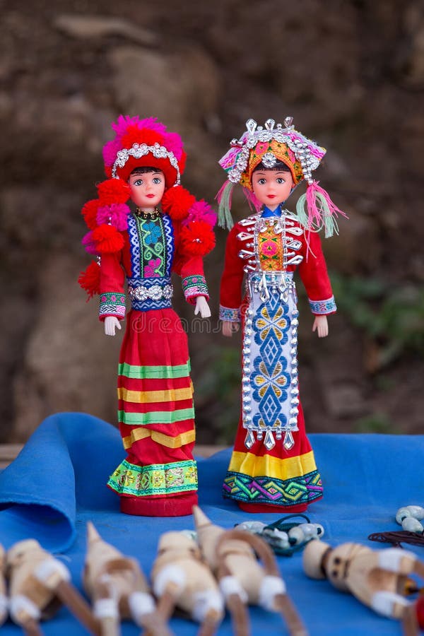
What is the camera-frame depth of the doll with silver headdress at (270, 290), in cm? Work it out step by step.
Opposite edges: (287, 116), (287, 514)
True size across the view: about 26.7 cm
Apparent size = 514 - 116 = 398 px
Focal length: about 1820 px
Distance = focal length * true size / apparent size = 1820 * 26.7 / 398 = 122.1 cm
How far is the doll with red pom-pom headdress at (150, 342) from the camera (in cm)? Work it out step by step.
Opposite edges: (152, 117), (137, 516)
True size across the view: about 26.5 cm
Apparent size = sqrt((152 - 137)^2 + (516 - 117)^2) = 399 px
Distance = focal length * true size / apparent size = 1820 * 26.5 / 399 = 120.9 cm
